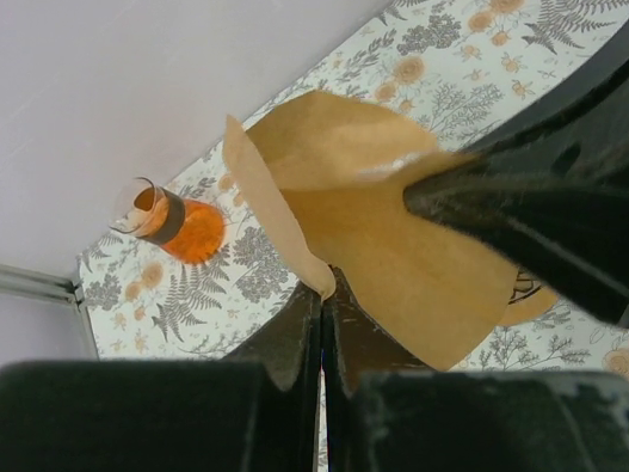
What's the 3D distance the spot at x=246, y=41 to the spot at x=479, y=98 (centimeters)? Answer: roughly 31 cm
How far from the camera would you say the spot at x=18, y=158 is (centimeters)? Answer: It's roughly 59 cm from the lens.
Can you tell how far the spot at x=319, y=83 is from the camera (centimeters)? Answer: About 66 cm from the camera.
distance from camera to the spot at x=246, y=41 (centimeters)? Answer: The spot at x=246, y=41 sits about 61 cm away.
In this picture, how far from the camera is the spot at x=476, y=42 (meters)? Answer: Approximately 0.57 m.
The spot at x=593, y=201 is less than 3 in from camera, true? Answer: Nope.
